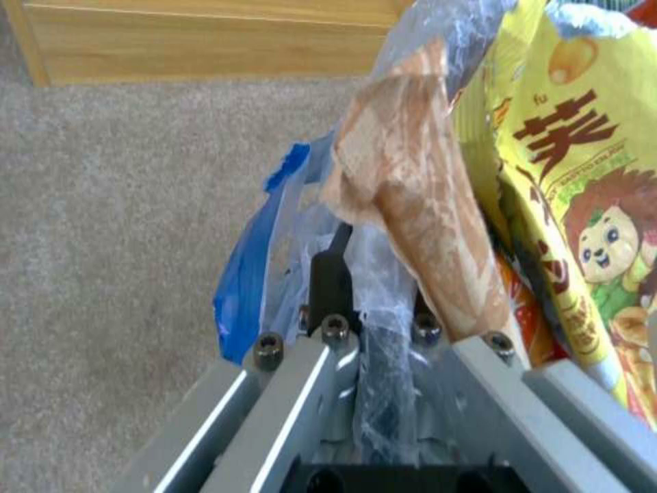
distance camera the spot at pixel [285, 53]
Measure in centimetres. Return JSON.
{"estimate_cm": 55.2}
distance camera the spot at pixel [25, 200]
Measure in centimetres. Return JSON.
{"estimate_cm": 37.2}
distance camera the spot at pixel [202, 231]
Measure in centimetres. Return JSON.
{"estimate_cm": 43.7}
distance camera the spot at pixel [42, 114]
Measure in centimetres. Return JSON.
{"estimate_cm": 40.8}
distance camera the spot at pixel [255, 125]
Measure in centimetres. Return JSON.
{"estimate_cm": 52.2}
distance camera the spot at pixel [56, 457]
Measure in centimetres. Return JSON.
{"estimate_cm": 31.4}
